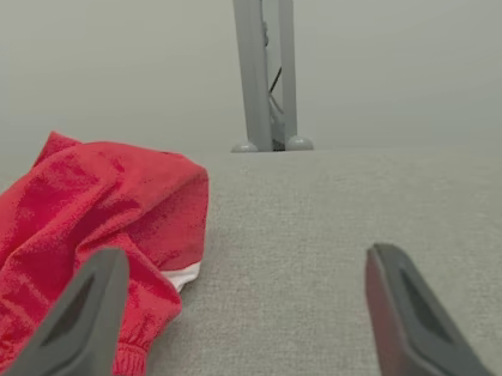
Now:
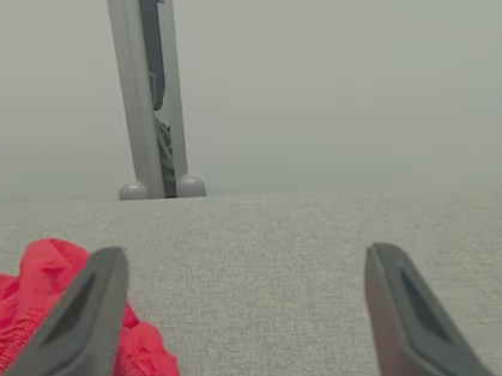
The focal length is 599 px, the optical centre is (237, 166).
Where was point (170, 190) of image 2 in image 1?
[280, 151]
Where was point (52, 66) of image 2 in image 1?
[174, 30]
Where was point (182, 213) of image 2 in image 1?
[318, 162]
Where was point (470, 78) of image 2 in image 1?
out of view
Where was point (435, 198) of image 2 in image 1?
out of view
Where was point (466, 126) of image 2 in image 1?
out of view
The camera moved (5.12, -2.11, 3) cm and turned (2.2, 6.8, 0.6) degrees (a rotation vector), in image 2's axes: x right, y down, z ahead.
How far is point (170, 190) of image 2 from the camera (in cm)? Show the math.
In image 1: (280, 151)
Lens distortion: small
Corrected for the turn = (280, 151) rotated by (-2.2, -6.8, -0.6) degrees = (209, 174)
Shift in x = 209 - 170 = 39 px
Pixels from centre = 209 - 237 = -28 px
Depth = (focal length * move right - pixels from centre * move ahead) / shift = (599 * 5.12 - (-28) * 3) / 39 = (3066.88 - (-84)) / 39 = 3150.88 / 39 = 80.8 cm
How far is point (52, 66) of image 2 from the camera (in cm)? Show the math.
In image 1: (174, 30)
Lens distortion: small
Corrected for the turn = (174, 30) rotated by (-2.2, -6.8, -0.6) degrees = (100, 53)
Shift in x = 100 - 52 = 48 px
Pixels from centre = 100 - 237 = -137 px
Depth = (focal length * move right - pixels from centre * move ahead) / shift = (599 * 5.12 - (-137) * 3) / 48 = (3066.88 - (-411)) / 48 = 3477.88 / 48 = 72.5 cm
